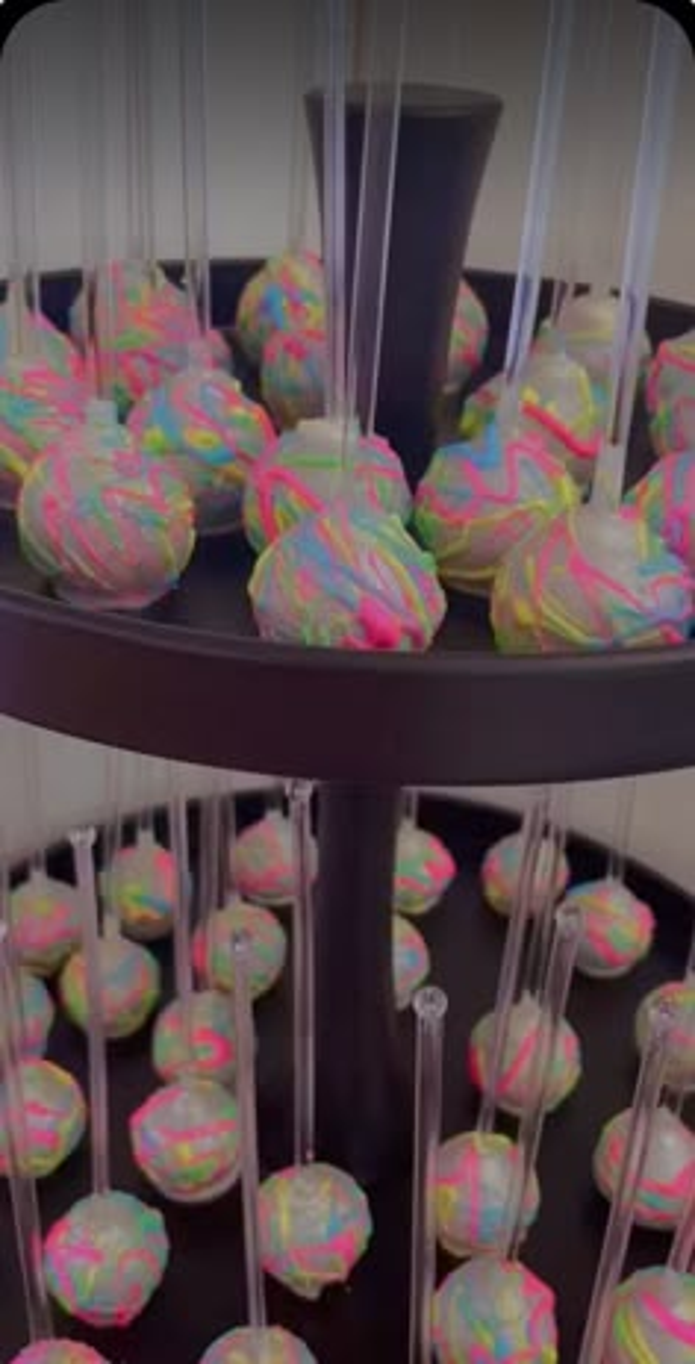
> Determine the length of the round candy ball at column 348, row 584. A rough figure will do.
4 cm.
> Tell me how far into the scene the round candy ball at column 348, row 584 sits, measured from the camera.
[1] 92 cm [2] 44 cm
2
